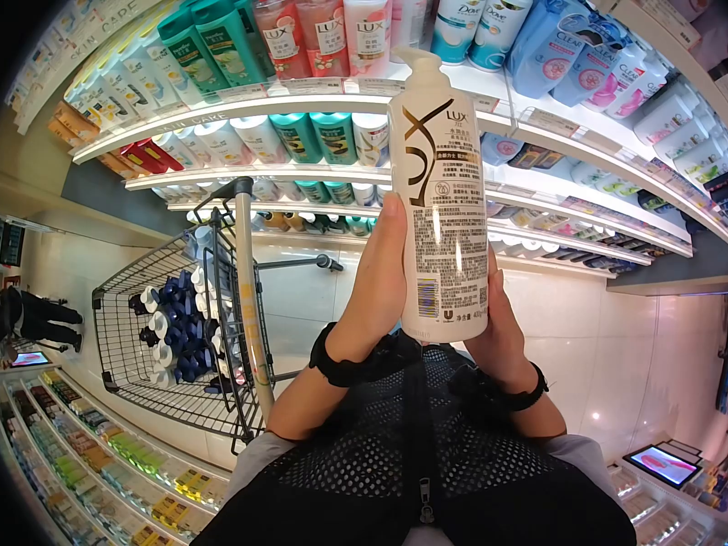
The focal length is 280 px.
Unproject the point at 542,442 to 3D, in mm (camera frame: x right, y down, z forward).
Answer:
(217, 213, 247)

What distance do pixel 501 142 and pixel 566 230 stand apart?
562 mm

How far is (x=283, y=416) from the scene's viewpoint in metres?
0.278

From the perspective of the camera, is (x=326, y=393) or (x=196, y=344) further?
(x=196, y=344)

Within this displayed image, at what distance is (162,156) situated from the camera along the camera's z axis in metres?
0.598

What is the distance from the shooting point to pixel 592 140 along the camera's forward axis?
13.15 inches

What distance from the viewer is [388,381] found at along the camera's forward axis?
361 millimetres

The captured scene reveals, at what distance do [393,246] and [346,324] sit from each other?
0.072m

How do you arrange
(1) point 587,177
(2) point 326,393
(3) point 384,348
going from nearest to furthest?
(3) point 384,348 → (2) point 326,393 → (1) point 587,177

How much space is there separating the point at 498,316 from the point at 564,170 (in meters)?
0.764

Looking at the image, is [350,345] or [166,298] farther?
[166,298]

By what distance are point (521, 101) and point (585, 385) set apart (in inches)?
68.70

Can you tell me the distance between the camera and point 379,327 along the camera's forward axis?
193 millimetres

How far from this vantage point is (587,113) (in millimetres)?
345

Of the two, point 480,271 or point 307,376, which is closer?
point 480,271

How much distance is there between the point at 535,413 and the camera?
25.3cm

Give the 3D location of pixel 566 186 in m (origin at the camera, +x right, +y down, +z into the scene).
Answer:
(0.589, -0.266, 0.639)

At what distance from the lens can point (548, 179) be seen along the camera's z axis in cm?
65.1

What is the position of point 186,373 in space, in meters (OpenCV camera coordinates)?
(-0.575, 0.311, 0.717)

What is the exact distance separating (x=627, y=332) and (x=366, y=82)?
2164 millimetres

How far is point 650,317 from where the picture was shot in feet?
4.383

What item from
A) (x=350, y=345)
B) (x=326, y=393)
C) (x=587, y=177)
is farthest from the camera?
(x=587, y=177)

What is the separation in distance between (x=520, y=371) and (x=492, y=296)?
78mm
